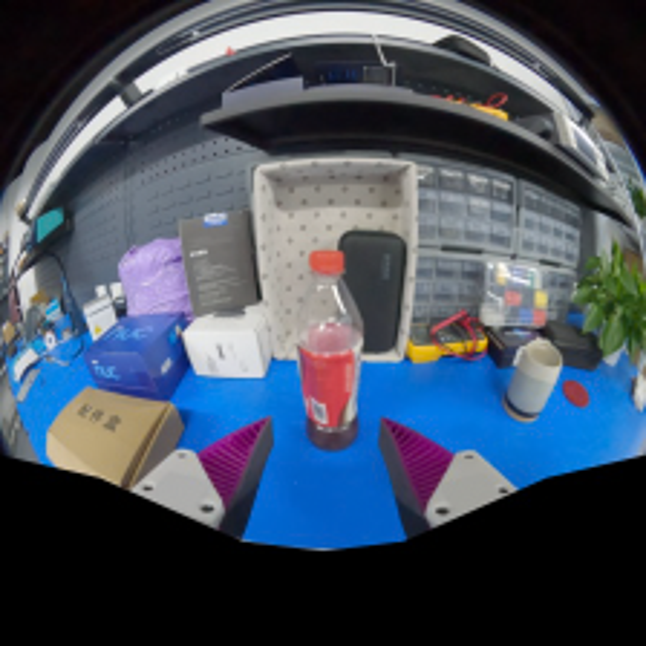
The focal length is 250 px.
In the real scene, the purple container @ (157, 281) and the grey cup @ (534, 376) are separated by 70.1 centimetres, point to point.
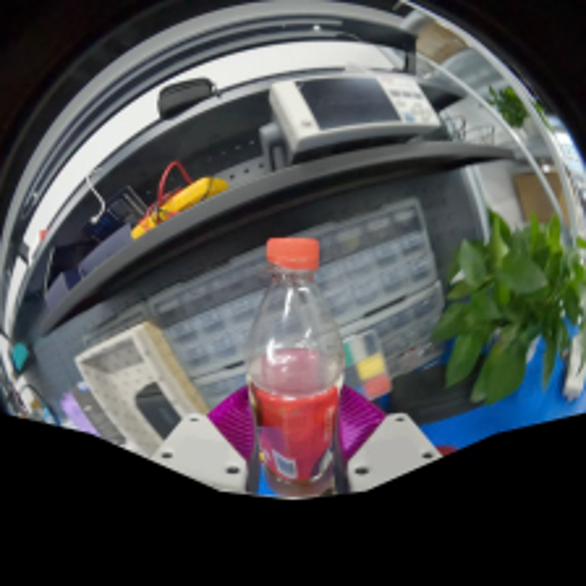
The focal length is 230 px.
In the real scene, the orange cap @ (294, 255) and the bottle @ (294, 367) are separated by 4.9 centimetres, point to point.
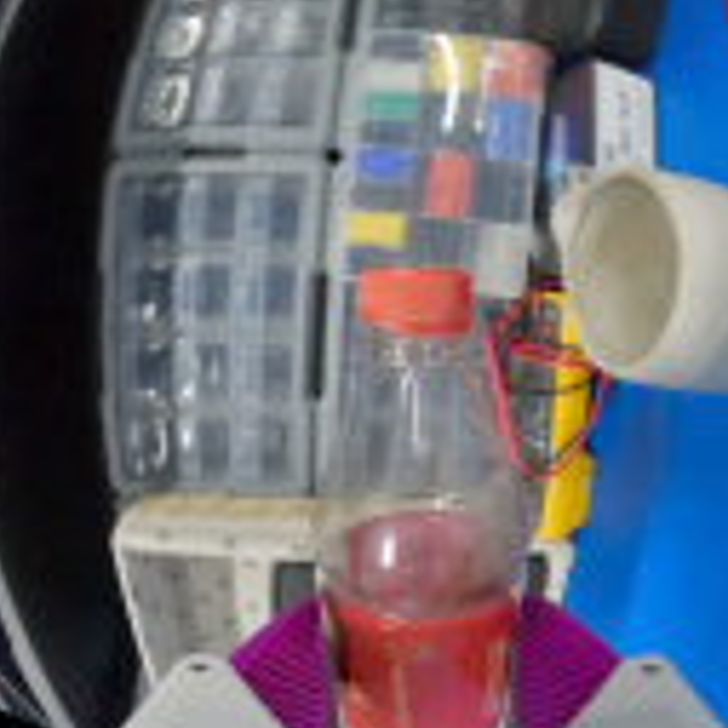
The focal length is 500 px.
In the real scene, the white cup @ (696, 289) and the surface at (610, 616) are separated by 27.0 centimetres, point to point.
